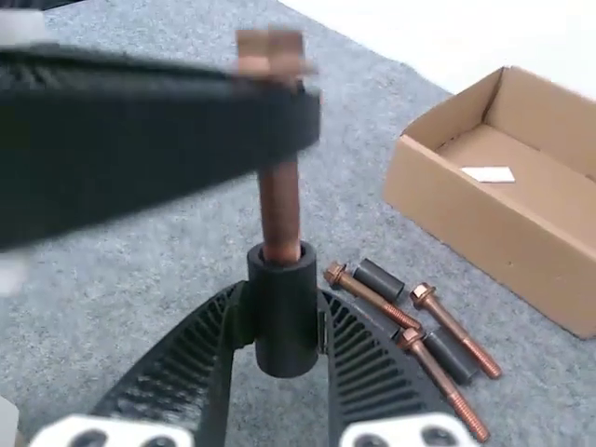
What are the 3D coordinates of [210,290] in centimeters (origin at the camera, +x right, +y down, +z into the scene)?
(-6.8, 4.7, 29.9)

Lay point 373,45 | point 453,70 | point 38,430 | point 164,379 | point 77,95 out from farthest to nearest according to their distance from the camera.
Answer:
point 373,45
point 453,70
point 38,430
point 164,379
point 77,95

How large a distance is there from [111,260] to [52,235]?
0.882ft

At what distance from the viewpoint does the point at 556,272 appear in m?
0.283

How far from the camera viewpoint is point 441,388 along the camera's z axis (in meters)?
0.262

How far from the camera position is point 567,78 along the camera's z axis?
0.411 meters

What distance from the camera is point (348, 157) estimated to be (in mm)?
404

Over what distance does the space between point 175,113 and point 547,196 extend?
1.324 ft

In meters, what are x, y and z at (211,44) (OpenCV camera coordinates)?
(-0.118, -0.223, 0.523)

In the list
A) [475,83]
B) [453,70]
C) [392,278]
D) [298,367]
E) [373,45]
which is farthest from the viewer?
[373,45]

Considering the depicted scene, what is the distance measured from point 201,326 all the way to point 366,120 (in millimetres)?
377

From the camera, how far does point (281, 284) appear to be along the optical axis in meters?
0.116

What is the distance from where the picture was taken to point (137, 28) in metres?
0.531

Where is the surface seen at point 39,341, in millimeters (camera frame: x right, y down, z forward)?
(-168, 74, 264)

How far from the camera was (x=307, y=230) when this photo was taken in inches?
13.44

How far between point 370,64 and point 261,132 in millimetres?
480

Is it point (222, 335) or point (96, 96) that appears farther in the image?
point (222, 335)

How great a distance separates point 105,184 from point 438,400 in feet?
0.236

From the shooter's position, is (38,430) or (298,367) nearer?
(298,367)

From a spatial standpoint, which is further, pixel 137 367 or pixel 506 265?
pixel 506 265

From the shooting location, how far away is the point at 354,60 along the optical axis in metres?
0.525

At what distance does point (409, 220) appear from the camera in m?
0.360

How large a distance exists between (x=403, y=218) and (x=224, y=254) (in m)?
0.154
